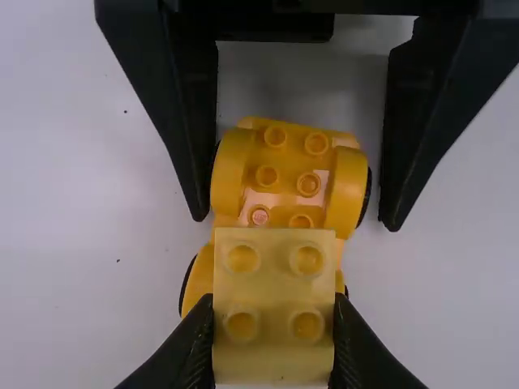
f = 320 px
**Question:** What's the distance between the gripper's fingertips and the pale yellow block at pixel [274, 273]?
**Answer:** 18 mm

